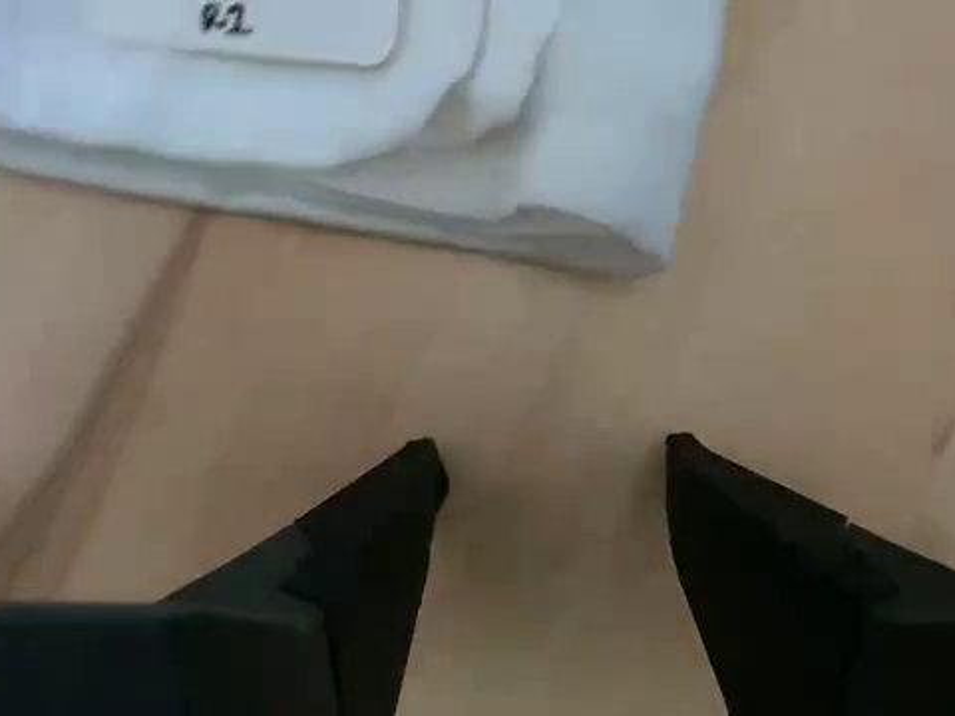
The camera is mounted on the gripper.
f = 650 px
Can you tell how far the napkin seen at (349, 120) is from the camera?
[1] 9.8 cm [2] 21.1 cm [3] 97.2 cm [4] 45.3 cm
1
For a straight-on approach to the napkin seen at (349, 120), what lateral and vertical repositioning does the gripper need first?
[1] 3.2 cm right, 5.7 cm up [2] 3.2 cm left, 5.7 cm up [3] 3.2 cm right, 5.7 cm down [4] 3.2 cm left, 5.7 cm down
2
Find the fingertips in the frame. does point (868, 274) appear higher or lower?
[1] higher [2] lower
1
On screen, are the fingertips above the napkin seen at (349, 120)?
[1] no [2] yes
1
